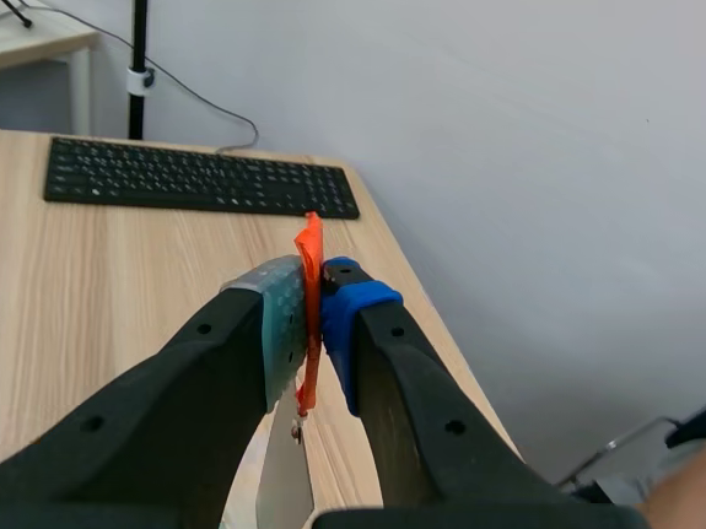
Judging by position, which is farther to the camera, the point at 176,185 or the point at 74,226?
the point at 176,185

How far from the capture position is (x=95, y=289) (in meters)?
0.50

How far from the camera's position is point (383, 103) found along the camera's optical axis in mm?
765

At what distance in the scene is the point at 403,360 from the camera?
81mm

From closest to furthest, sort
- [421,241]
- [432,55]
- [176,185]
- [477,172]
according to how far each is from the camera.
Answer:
[176,185]
[432,55]
[477,172]
[421,241]

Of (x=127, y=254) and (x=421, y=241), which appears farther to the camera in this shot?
(x=421, y=241)

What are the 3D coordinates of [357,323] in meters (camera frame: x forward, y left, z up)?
(0.101, -0.001, -0.012)

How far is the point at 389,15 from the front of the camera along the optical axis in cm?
69.6

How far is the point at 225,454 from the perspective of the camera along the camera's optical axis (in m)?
0.09

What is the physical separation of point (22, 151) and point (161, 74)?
1.108ft

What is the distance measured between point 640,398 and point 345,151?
708 millimetres

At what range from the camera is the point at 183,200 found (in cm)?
62.4

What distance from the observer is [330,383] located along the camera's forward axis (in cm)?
51.5

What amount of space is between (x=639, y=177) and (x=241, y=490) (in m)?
0.67

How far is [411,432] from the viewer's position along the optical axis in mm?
66

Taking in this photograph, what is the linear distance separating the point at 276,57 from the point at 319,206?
27.9cm

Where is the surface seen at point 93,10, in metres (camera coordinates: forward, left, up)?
(0.841, 0.454, 0.446)
